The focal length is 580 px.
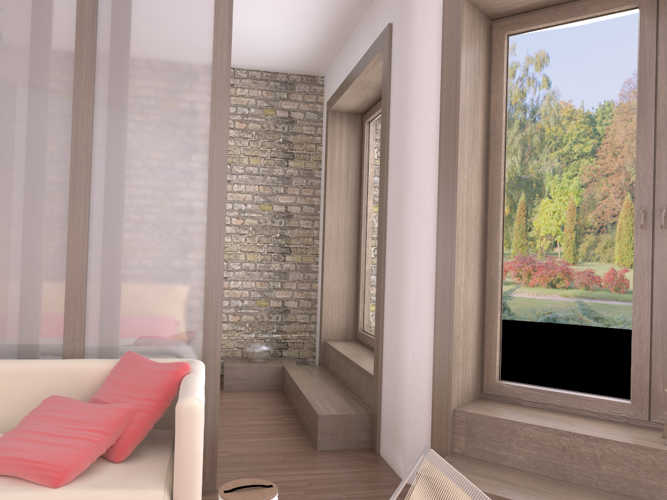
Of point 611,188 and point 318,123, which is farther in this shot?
point 318,123

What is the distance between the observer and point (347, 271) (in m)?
5.77

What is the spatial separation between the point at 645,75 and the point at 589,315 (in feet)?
4.19

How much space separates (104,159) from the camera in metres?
3.03

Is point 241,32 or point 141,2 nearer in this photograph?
point 141,2

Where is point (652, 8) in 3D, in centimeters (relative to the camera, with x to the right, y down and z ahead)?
(163, -124, 296)

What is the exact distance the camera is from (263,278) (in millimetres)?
6023

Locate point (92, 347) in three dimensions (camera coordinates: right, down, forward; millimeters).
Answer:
(-1257, 511, 3009)

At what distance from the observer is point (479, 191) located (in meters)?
3.40

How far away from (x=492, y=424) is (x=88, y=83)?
9.07ft

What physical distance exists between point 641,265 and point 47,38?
329cm

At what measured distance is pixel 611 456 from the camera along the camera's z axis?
2682 millimetres

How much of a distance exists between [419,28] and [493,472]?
2479 mm

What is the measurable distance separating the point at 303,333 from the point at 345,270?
0.87m

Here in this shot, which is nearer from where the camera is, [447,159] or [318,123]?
[447,159]

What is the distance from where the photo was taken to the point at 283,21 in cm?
479

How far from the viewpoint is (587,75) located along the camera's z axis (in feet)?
10.3

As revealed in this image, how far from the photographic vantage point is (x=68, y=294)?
298 cm

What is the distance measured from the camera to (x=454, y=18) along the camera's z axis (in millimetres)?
3213

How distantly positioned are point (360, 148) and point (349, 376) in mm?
2339

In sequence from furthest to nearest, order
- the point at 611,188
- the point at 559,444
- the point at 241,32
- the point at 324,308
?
the point at 324,308
the point at 241,32
the point at 611,188
the point at 559,444

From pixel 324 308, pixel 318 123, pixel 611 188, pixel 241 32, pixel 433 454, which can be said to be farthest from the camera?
pixel 318 123

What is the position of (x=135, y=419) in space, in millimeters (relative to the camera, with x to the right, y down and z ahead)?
(-819, 701, 2387)
